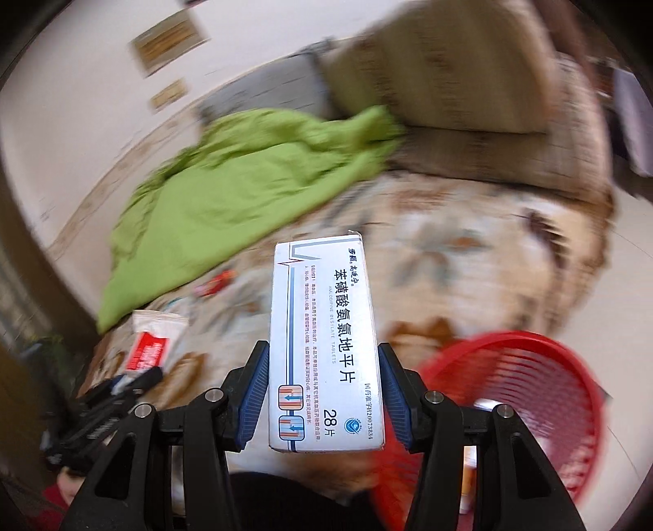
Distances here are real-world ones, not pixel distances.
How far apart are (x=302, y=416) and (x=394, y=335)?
193mm

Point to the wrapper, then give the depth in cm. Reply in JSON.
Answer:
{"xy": [153, 343], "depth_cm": 22.8}

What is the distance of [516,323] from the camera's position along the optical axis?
0.219 metres

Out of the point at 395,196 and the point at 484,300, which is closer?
the point at 484,300

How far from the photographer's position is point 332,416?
3.70 inches

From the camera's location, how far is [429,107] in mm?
475

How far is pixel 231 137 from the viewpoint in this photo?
0.760 meters

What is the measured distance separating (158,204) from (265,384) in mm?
903

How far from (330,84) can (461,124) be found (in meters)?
0.539

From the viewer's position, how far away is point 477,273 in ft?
0.897

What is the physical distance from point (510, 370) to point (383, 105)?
735mm

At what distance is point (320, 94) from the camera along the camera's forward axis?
80.2 cm

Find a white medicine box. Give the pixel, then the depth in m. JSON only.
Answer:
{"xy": [325, 347], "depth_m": 0.112}

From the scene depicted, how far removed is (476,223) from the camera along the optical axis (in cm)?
33.3

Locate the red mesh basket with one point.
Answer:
(531, 396)

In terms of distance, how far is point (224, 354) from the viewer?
367 mm

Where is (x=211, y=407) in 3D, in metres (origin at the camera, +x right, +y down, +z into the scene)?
(-0.036, 0.040, 0.068)

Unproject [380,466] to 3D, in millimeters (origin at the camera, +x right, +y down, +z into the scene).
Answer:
(47, 149, 159)

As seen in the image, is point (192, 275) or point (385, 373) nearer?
point (385, 373)

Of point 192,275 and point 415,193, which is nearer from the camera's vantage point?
point 415,193
